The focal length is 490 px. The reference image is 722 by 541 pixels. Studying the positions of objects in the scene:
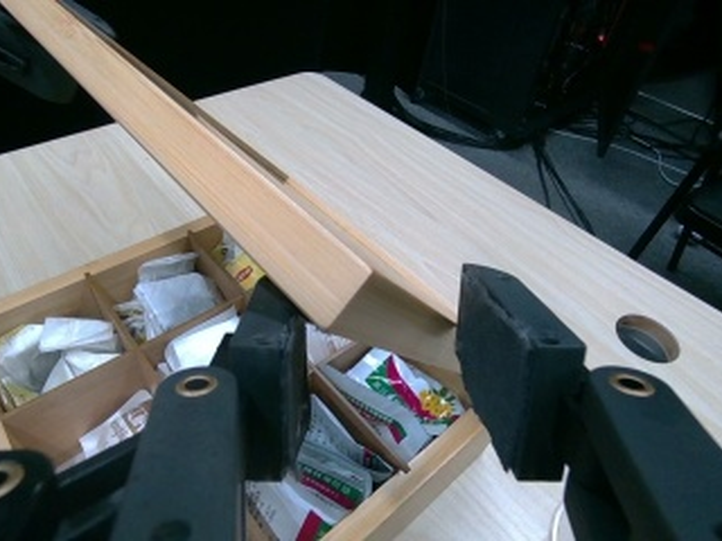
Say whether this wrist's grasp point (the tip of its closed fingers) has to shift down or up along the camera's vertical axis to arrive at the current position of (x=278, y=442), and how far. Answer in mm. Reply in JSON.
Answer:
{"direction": "down", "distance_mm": 19}

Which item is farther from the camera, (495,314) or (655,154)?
(655,154)

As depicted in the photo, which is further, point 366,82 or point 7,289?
point 366,82

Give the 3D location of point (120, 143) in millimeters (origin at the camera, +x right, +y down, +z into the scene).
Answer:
(-266, -141, 530)

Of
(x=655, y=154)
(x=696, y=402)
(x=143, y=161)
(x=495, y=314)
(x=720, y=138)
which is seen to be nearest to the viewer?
(x=495, y=314)

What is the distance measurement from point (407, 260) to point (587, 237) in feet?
0.637

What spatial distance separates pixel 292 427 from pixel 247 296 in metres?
0.228

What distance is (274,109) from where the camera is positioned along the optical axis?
24.24 inches

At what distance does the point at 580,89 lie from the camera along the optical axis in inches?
75.81

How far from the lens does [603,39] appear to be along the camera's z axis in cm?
185.3

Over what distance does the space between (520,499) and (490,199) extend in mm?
314

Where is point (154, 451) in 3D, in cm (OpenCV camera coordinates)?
(-2.3, 2.0, 5.3)

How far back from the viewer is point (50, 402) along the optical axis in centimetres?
24.1

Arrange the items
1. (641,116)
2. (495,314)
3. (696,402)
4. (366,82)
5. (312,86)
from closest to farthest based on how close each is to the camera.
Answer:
(495,314)
(696,402)
(312,86)
(366,82)
(641,116)

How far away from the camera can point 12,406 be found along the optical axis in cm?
24.5

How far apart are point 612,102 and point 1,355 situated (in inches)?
76.69

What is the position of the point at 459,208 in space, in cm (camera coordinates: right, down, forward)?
(10.0, -6.4, 50.8)

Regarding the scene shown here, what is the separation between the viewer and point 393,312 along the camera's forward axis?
0.287 feet

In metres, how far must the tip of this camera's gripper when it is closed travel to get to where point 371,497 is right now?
0.143

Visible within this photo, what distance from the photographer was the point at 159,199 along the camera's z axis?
0.468 meters

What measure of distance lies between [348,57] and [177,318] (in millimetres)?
1615

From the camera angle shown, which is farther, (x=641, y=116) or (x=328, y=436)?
(x=641, y=116)

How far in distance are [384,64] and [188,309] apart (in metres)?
1.575

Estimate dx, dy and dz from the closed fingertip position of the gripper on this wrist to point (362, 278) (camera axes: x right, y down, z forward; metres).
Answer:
(-0.004, -0.005, -0.039)

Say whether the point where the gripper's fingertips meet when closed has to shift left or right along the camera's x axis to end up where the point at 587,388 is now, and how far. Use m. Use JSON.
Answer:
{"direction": "right", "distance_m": 0.027}

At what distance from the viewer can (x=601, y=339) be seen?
40.5 centimetres

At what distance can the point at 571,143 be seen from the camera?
1928 mm
